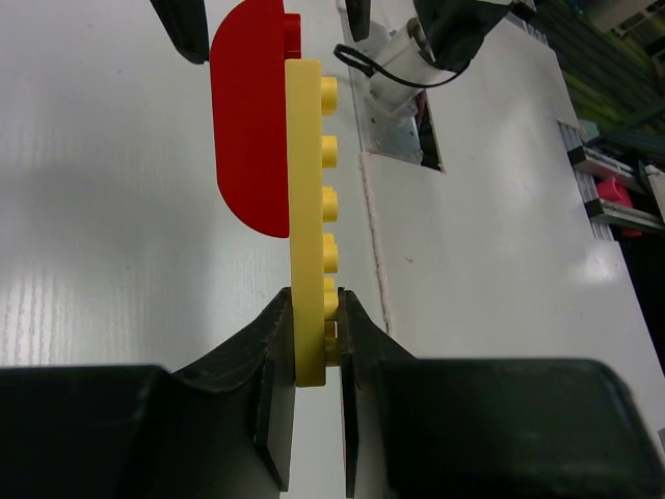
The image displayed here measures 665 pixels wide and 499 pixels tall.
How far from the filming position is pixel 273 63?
107 millimetres

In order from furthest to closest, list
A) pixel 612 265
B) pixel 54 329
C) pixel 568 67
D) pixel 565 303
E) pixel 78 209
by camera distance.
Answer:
pixel 568 67 > pixel 612 265 > pixel 565 303 > pixel 78 209 > pixel 54 329

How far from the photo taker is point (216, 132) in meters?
0.110

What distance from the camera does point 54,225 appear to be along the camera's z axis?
0.257 metres

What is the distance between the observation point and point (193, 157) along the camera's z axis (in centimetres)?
32.7

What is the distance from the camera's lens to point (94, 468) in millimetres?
29

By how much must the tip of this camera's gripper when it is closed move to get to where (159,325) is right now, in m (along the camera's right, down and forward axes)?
(-0.113, 0.033, 0.124)

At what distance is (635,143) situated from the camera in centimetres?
236.2

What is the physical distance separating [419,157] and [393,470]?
48.8 centimetres

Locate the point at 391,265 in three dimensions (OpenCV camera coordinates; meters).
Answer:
(0.055, 0.016, 0.409)

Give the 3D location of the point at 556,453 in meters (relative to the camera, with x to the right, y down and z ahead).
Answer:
(0.016, 0.015, 0.029)

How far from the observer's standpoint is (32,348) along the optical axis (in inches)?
9.11

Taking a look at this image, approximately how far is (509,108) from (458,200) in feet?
0.918

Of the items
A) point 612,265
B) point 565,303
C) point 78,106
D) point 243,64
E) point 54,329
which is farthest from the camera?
point 612,265

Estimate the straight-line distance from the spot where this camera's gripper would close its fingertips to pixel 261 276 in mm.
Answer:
186

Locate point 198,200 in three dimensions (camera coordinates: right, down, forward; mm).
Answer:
(-108, -39, 318)

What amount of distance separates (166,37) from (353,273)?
26.4 cm

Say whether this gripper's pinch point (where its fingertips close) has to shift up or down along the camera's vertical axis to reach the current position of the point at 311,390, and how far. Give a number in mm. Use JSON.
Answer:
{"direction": "down", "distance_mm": 92}

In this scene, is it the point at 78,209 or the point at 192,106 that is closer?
the point at 78,209

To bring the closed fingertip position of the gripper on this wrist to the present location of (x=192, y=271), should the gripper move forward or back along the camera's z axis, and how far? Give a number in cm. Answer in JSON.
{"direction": "forward", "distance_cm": 14.8}

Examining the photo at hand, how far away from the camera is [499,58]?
72.1 centimetres

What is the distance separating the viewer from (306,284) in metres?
0.121

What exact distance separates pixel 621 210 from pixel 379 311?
63.2 centimetres

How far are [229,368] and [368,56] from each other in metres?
0.470

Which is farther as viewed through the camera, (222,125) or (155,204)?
(155,204)

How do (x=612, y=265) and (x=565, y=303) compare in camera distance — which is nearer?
(x=565, y=303)

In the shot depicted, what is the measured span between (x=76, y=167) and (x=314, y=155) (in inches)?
9.38
